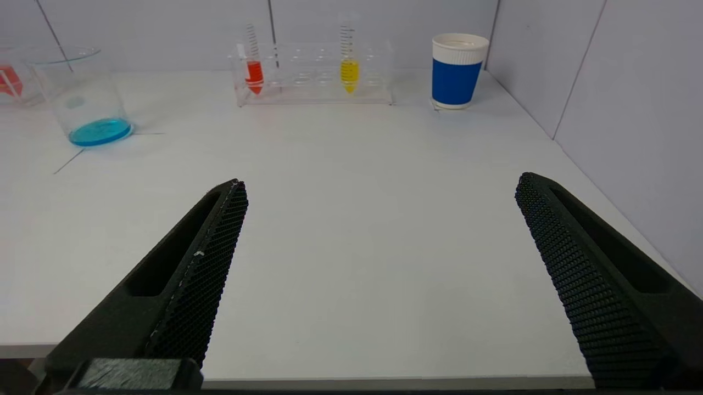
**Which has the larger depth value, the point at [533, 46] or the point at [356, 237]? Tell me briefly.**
The point at [533, 46] is deeper.

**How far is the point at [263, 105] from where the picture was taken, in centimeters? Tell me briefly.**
It's 54.6 cm away.

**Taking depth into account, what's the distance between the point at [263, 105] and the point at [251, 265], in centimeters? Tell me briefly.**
Roughly 33.1 cm.

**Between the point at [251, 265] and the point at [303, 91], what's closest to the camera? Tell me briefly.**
The closer one is the point at [251, 265].

